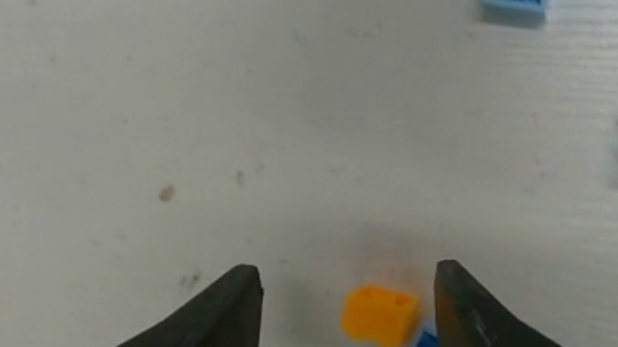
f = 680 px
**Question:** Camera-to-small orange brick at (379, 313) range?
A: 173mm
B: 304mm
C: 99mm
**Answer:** A: 173mm

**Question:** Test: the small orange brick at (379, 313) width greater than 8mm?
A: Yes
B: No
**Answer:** A: Yes

